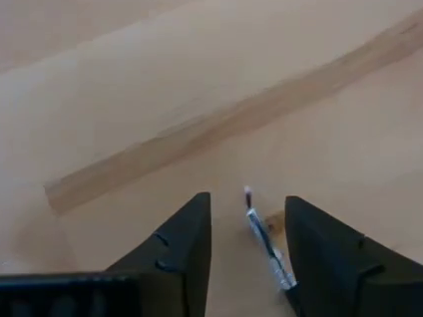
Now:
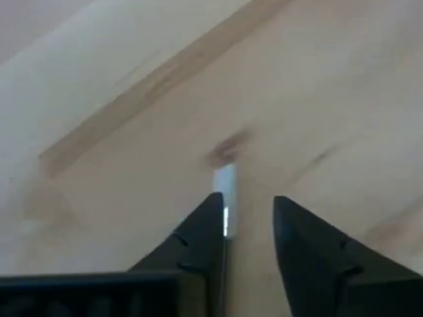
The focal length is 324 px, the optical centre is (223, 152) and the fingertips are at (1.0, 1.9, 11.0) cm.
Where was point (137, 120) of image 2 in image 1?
[172, 169]
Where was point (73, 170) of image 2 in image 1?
[83, 211]
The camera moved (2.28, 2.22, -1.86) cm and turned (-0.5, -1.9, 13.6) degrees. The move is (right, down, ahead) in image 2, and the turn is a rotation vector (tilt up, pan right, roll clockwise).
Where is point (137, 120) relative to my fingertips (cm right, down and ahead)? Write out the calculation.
Same point in image 1: (172, 169)
Lens distortion: small
Without the rotation = (172, 169) rotated by (0.5, 1.9, -13.6) degrees = (188, 176)
Parallax in y = 176 - 120 = 56 px
Pixels from centre = 176 - 152 = 24 px
Depth = (focal length * move down - pixels from centre * move ahead) / parallax = (324 * 2.22 - 24 * (-1.86)) / 56 = (719.28 - (-44.64)) / 56 = 763.92 / 56 = 13.6 cm
Right of the camera = (x - centre x) * depth / focal length = (137 - 223) * 13.6 / 324 = -3.6 cm
Down from the camera = (y - centre y) * depth / focal length = (120 - 152) * 13.6 / 324 = -1.3 cm
From the fingertips = (right, down, depth) - fingertips = (-3.6, -1.3, 13.6) - (1.0, 1.9, 11.0) = (-4.6, -3.2, 2.6) cm
Between the fingers? no
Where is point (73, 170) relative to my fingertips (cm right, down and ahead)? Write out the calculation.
Same point in image 1: (83, 211)
Lens distortion: small
Without the rotation = (83, 211) rotated by (0.5, 1.9, -13.6) degrees = (113, 237)
Parallax in y = 237 - 170 = 67 px
Pixels from centre = 237 - 152 = 85 px
Depth = (focal length * move down - pixels from centre * move ahead) / parallax = (324 * 2.22 - 85 * (-1.86)) / 67 = (719.28 - (-158.1)) / 67 = 877.38 / 67 = 13.1 cm
Right of the camera = (x - centre x) * depth / focal length = (73 - 223) * 13.1 / 324 = -6.1 cm
Down from the camera = (y - centre y) * depth / focal length = (170 - 152) * 13.1 / 324 = 0.7 cm
From the fingertips = (right, down, depth) - fingertips = (-6.1, 0.7, 13.1) - (1.0, 1.9, 11.0) = (-7.1, -1.2, 2.1) cm
Between the fingers? no
